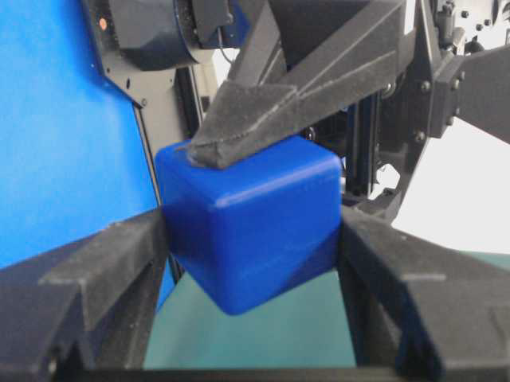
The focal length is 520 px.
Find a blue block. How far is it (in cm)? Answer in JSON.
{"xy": [253, 224], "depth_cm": 12.6}
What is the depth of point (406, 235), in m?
0.120
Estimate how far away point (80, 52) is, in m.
0.515
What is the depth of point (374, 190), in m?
0.219
